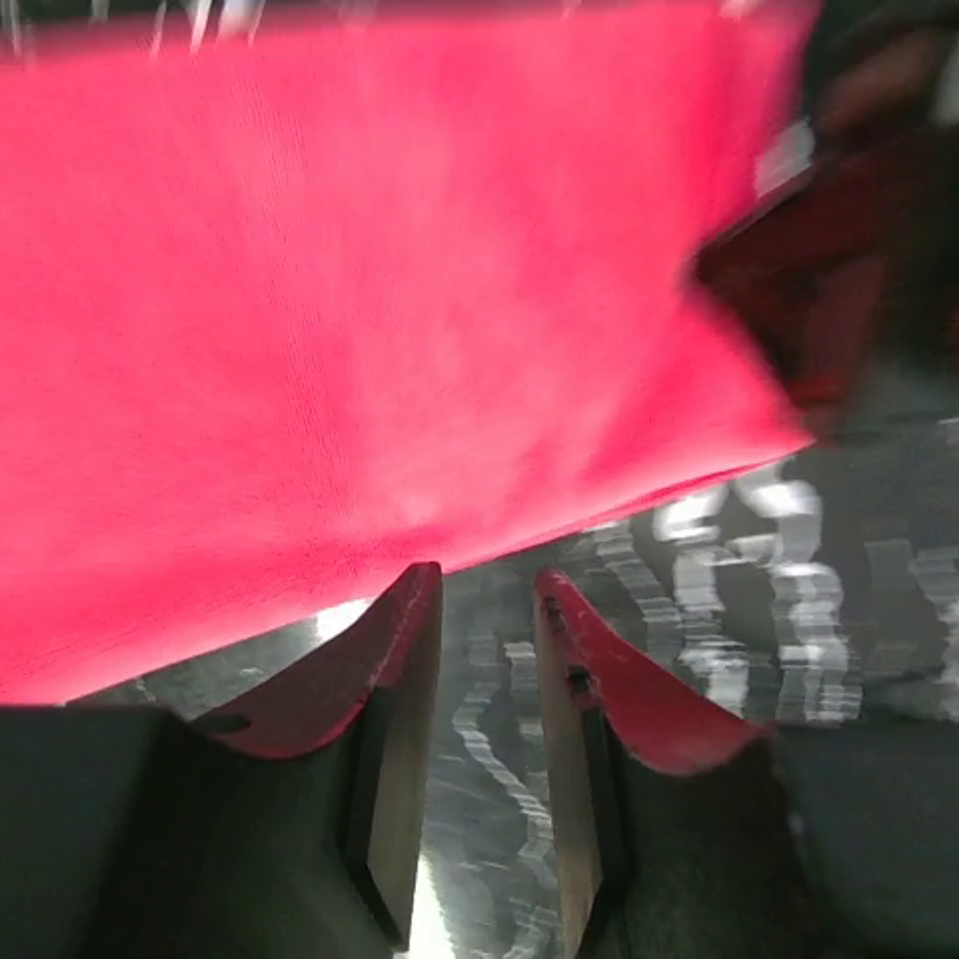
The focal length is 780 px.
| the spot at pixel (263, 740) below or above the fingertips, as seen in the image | Below |
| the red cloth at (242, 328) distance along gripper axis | 8.6 cm |
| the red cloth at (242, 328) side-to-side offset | Left 6.7 cm |
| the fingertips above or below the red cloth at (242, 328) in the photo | Below |
